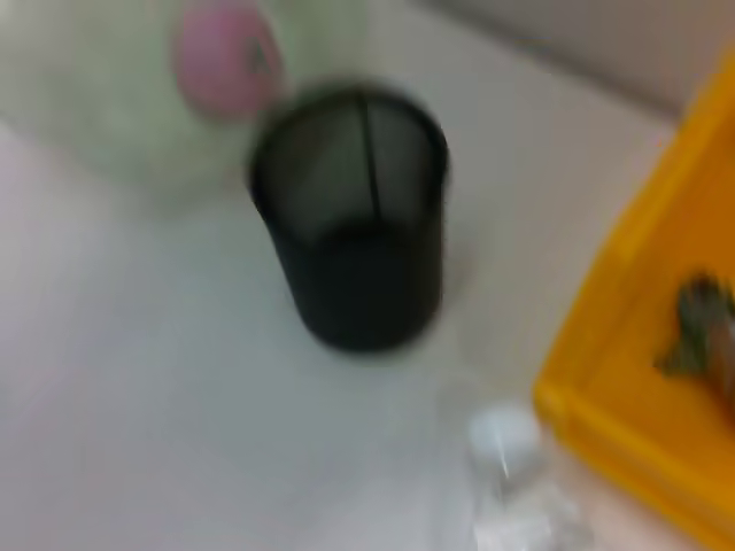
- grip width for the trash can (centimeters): 7
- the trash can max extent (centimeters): 13
